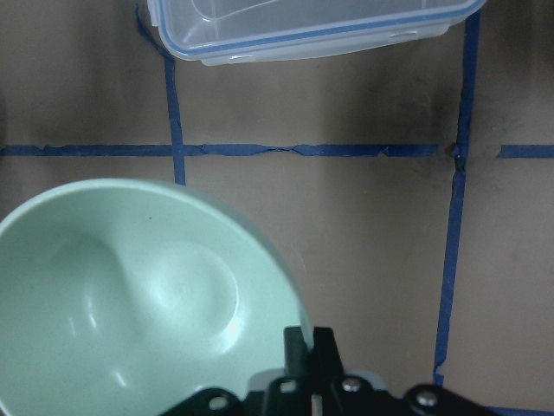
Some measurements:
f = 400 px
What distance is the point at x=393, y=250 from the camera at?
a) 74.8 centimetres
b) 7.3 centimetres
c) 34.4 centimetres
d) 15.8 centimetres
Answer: c)
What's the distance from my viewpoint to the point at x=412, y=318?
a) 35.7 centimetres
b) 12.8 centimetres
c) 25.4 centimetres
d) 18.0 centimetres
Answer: a)
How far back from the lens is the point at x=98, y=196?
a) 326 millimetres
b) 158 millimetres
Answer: b)
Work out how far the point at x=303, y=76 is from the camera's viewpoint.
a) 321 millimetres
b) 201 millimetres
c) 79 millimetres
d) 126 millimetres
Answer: a)
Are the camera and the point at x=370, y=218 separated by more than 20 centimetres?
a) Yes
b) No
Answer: a)
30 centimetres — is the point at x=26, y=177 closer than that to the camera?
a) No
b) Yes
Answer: a)
